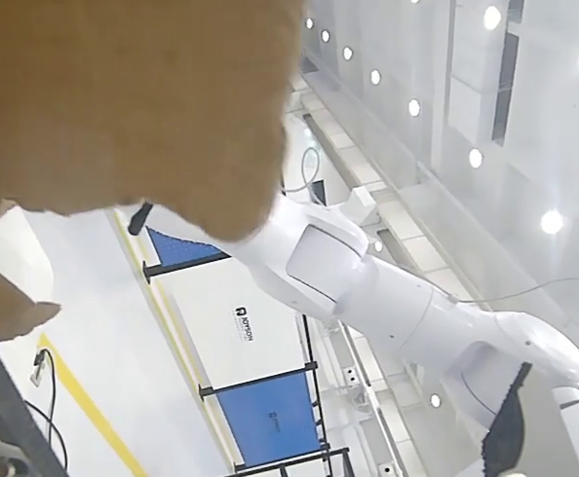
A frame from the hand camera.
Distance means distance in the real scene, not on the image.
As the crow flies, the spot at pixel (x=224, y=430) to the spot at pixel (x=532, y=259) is 359 cm.
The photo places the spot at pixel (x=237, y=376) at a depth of 386 cm.
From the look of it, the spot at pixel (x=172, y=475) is 261 cm from the camera.
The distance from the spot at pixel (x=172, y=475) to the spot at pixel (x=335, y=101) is 616 cm.
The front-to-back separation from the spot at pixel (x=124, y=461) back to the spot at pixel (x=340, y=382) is 340 cm.
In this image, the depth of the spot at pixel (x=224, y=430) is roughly 378 cm.
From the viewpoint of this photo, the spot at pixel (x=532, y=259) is 494 cm away.
